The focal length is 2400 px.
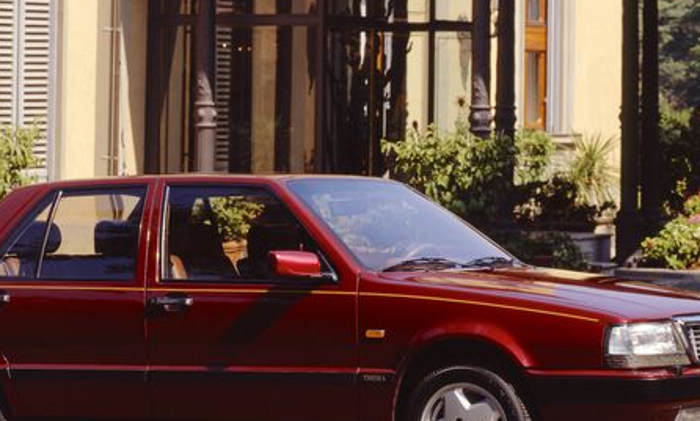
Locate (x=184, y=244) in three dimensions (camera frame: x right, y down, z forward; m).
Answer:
(-0.80, 0.16, 11.55)

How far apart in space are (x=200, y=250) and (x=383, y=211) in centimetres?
93

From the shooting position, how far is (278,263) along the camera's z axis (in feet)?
35.9

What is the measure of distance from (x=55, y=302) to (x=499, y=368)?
2.27m

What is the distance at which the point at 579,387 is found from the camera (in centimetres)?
1054

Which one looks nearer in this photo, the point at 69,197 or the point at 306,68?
the point at 69,197

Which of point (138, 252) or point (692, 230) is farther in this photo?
point (692, 230)

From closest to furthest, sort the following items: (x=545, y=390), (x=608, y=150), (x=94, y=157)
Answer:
(x=545, y=390) → (x=94, y=157) → (x=608, y=150)

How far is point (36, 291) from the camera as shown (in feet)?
38.2

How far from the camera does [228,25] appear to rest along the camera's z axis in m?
27.2

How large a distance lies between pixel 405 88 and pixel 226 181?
56.1 ft

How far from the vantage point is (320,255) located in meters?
11.2

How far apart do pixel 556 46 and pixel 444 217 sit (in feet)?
76.9

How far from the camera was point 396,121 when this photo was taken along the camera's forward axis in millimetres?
28600

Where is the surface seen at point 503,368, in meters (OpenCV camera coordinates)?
(0.68, 0.70, 10.74)

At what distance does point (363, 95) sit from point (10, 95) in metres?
4.64

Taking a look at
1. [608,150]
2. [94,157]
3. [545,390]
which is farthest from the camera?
[608,150]

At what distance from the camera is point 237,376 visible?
36.7ft

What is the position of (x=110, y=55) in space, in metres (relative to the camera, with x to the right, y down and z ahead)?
(-2.65, -1.71, 26.49)

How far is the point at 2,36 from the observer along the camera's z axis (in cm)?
2508

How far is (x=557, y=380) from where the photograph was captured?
10573 millimetres

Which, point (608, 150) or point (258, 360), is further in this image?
point (608, 150)

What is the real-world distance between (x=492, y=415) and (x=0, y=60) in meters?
15.2
